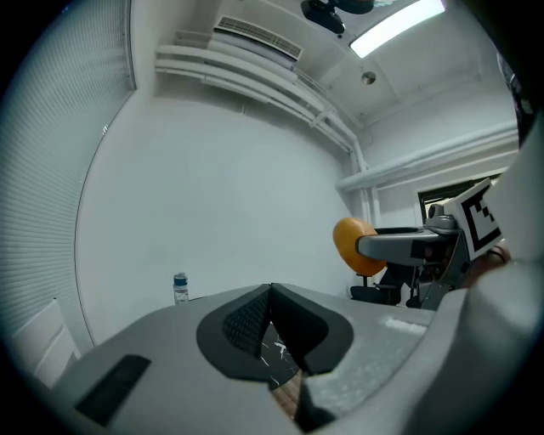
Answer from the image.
Locate the orange-yellow potato-like food and estimate the distance from the camera (centimetres).
(345, 238), 16 centimetres
